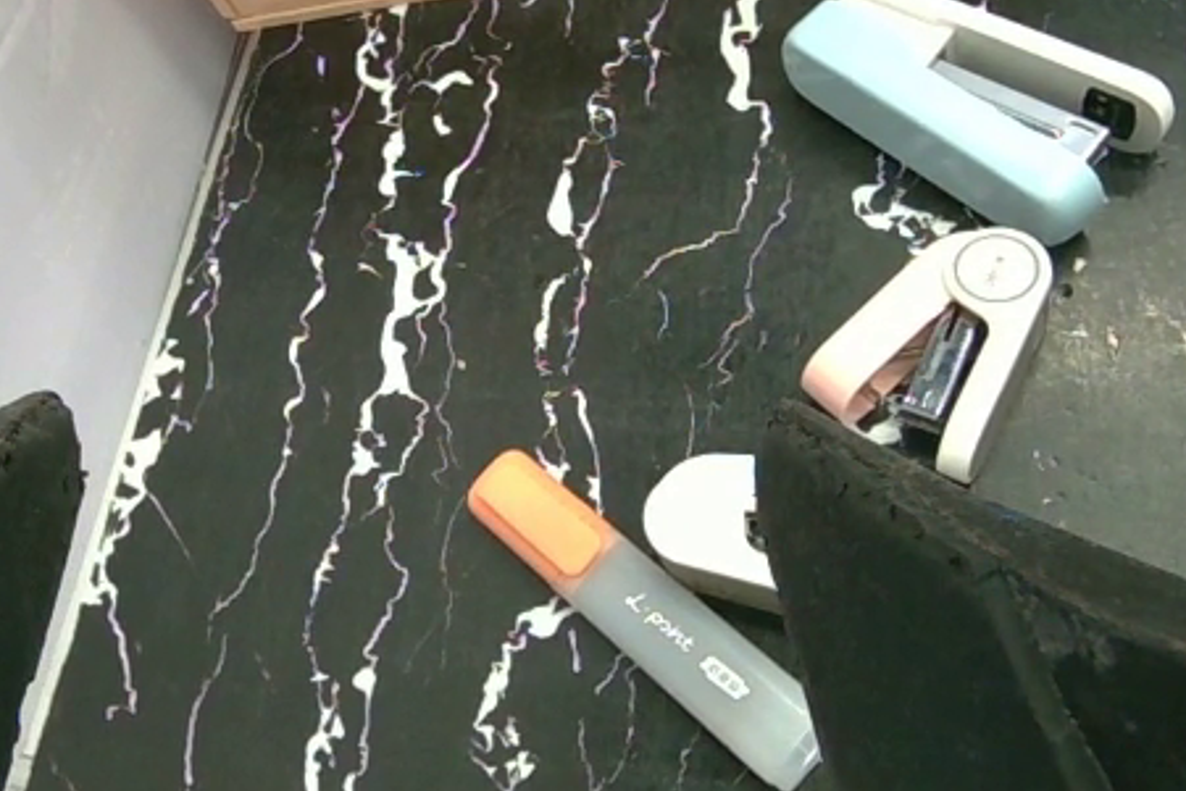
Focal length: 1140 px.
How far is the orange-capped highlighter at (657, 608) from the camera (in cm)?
30.5
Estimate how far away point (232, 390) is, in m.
0.401
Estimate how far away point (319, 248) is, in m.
0.419
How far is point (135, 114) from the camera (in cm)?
47.2
